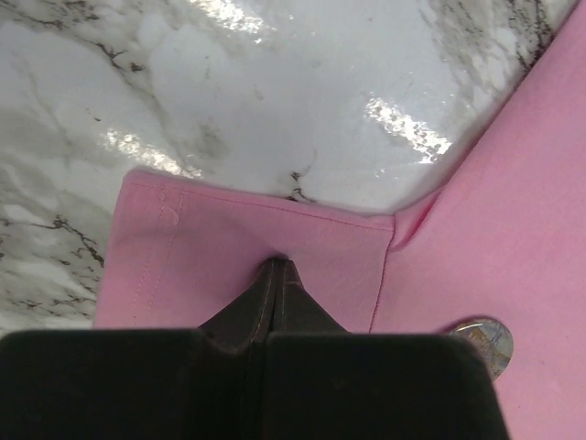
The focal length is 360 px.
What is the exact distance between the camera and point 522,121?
5.41 inches

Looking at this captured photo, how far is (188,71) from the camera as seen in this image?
0.121m

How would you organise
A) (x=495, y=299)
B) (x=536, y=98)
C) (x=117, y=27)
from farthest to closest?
(x=495, y=299) > (x=536, y=98) > (x=117, y=27)

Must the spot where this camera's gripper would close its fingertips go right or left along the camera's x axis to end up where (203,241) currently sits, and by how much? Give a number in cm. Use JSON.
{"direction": "left", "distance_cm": 3.1}

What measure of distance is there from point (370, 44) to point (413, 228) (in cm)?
7.4

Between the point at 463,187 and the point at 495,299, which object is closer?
the point at 463,187

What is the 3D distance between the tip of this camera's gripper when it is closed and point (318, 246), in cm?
1.9

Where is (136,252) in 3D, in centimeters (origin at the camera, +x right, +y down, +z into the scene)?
(-6.4, 1.1, 14.4)

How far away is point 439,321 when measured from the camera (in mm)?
168

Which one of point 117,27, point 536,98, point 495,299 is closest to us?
point 117,27

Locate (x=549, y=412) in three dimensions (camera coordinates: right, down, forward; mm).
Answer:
(142, 105, 198)

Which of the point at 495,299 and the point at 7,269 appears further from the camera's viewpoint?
the point at 495,299

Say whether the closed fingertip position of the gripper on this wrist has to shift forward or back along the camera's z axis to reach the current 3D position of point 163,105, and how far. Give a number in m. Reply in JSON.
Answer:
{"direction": "back", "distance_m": 0.025}

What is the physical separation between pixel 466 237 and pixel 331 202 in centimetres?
6.1

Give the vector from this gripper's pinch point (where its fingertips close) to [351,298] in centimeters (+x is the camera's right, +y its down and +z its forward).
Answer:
(3.1, 1.4, 1.1)

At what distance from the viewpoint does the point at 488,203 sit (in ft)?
0.487

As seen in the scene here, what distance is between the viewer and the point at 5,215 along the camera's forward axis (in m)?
0.133

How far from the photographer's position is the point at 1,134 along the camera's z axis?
0.402ft

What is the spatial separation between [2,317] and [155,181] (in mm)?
92

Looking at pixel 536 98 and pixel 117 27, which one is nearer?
pixel 117 27

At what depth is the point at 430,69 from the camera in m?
0.128

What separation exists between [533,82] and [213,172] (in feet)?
0.408

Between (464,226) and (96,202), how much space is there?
0.148 metres

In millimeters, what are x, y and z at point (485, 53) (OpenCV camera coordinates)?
(69, -61, 128)

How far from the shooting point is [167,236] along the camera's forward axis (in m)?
0.142

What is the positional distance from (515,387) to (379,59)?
0.180 metres

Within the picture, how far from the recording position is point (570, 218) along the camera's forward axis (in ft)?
0.506
